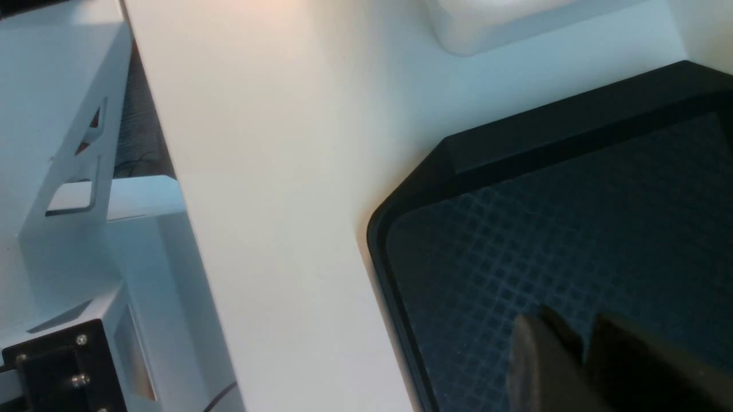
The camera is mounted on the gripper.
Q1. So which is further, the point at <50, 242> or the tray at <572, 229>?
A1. the point at <50, 242>

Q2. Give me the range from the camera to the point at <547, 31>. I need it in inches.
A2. 14.0 in

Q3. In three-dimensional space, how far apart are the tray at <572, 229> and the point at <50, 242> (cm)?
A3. 47.6 cm

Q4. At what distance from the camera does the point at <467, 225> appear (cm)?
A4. 34.3 cm

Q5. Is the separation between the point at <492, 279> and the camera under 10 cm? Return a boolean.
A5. false

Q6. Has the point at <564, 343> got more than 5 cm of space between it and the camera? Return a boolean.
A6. true

